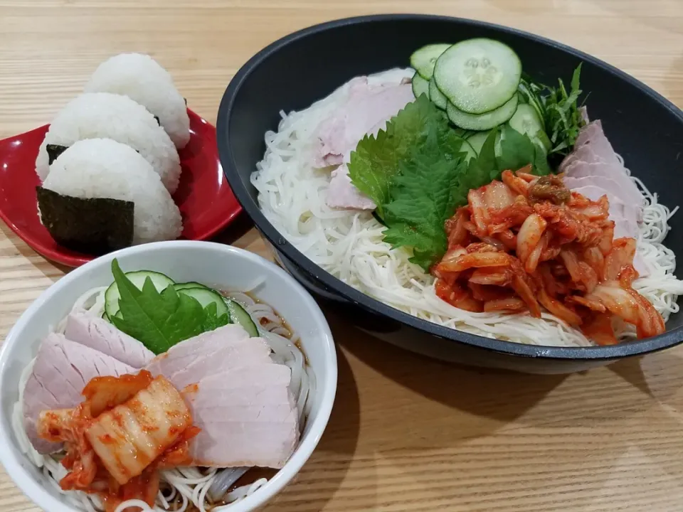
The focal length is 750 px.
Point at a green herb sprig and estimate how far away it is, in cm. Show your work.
Pixel: (161, 314)
Edge pixels: (119, 301), (229, 323)
Apparent size = √((229 − 119)² + (323 − 301)²) = 112 px
Physical size ≈ 4.9 cm
Depth = focal length × physical size ÷ apparent size = 750 × 4.9 ÷ 112 = 32.8 cm
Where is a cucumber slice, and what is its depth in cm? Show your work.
Pixel: (478, 75)
Edge pixels: (434, 77), (521, 73)
Apparent size = √((521 − 434)² + (77 − 73)²) = 87 px
Physical size ≈ 4.7 cm
Depth = focal length × physical size ÷ apparent size = 750 × 4.7 ÷ 87 = 40.5 cm
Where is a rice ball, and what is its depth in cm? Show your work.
Pixel: (114, 128)
Edge pixels: (54, 119), (175, 148)
Apparent size = √((175 − 54)² + (148 − 119)²) = 124 px
Physical size ≈ 7.0 cm
Depth = focal length × physical size ÷ apparent size = 750 × 7.0 ÷ 124 = 42.3 cm
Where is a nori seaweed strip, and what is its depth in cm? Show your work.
Pixel: (87, 221)
Edge pixels: (39, 210), (132, 232)
Apparent size = √((132 − 39)² + (232 − 210)²) = 96 px
Physical size ≈ 5.0 cm
Depth = focal length × physical size ÷ apparent size = 750 × 5.0 ÷ 96 = 39.1 cm
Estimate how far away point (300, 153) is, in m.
0.428
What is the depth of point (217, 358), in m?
0.320
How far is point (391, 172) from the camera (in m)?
0.391
